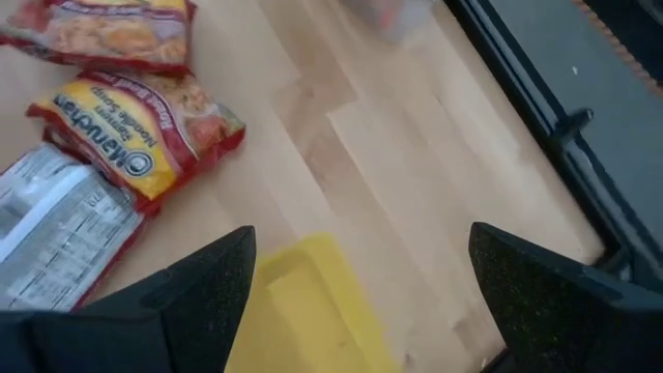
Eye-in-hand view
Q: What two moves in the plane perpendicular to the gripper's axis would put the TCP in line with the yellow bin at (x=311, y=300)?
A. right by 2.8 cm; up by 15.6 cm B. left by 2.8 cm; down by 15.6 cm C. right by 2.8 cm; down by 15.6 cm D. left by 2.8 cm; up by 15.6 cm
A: B
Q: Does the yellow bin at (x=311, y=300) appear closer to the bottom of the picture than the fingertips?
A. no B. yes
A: B
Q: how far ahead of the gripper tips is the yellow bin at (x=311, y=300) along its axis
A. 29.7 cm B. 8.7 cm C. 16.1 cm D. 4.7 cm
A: C
